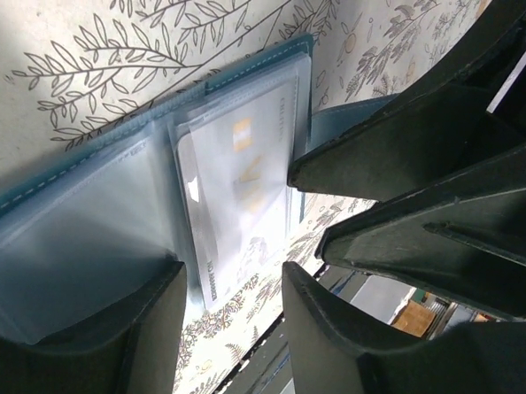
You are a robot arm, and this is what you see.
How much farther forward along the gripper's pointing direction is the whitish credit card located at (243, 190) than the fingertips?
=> 0.025 meters or so.
